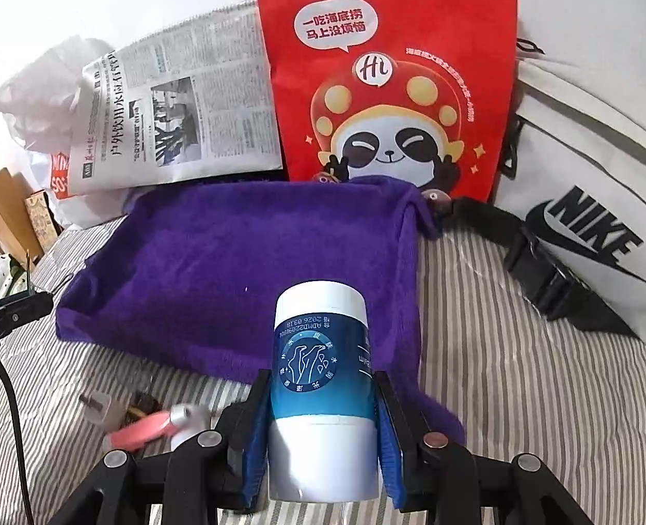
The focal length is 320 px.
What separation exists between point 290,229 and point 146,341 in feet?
0.591

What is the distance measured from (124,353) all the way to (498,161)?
0.409 m

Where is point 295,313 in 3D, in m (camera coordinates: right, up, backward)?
(-0.009, -0.017, -0.105)

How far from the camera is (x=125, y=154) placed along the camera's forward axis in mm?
317

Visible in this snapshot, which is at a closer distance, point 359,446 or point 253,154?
point 359,446

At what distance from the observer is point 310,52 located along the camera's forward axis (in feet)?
0.823

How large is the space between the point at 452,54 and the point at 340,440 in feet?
0.958

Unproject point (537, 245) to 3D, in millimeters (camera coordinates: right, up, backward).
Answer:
(186, 20, -232)

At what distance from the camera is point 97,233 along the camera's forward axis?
0.402 meters

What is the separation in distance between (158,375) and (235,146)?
253 mm

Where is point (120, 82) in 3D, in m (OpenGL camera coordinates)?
(-0.249, 0.234, -0.291)

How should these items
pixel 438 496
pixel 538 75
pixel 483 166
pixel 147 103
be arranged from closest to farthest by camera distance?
pixel 438 496 < pixel 538 75 < pixel 483 166 < pixel 147 103

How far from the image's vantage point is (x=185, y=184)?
0.362 meters

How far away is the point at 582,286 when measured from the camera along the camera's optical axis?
0.200 meters

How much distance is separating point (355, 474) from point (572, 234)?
28.1 cm

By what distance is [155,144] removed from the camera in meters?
0.328

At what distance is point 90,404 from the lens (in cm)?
17.4

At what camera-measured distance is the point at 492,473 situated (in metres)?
0.059

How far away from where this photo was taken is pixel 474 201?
299 millimetres

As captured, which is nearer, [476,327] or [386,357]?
[386,357]

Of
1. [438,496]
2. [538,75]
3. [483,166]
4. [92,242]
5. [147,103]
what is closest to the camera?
[438,496]

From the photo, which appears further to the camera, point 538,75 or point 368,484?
point 538,75

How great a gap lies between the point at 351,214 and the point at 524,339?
20.1 cm
